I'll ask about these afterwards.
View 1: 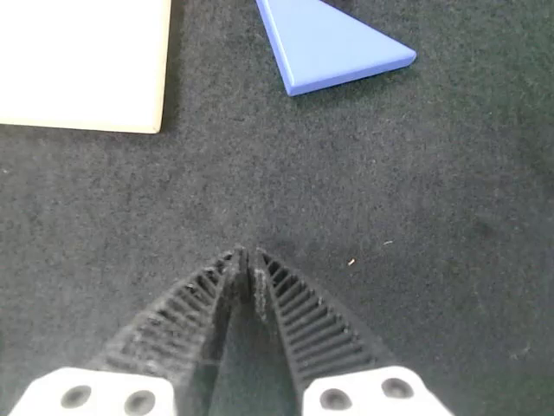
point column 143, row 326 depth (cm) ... 9.2
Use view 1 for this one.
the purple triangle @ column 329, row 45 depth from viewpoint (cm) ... 14.2
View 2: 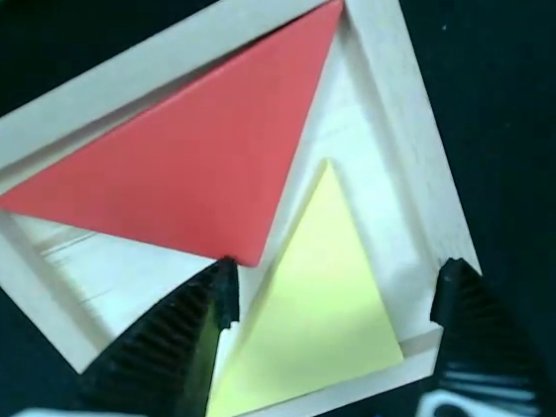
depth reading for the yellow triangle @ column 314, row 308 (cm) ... 14.2
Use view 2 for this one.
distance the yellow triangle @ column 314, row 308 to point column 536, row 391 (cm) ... 6.8
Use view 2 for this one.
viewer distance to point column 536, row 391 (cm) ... 8.4
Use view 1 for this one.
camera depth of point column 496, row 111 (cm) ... 14.9
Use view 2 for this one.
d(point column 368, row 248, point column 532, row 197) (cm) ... 4.9
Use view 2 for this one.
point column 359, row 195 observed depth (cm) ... 12.9
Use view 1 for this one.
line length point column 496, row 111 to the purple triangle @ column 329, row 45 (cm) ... 6.8
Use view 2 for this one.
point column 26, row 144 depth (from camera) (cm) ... 11.5
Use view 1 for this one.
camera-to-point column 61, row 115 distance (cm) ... 14.3
